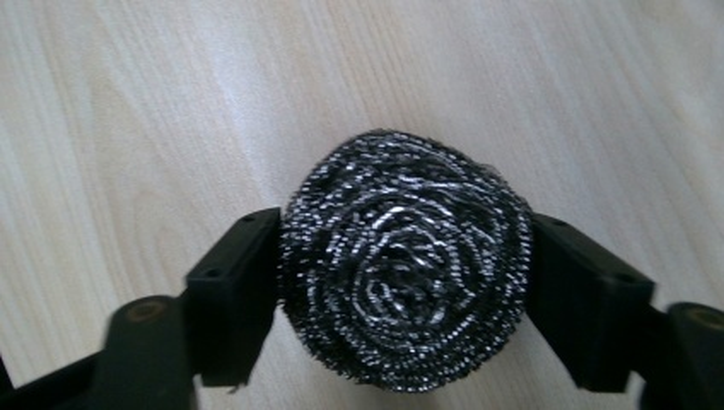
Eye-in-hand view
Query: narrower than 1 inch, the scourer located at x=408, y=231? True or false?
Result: false
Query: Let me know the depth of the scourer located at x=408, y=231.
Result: 2.5 inches
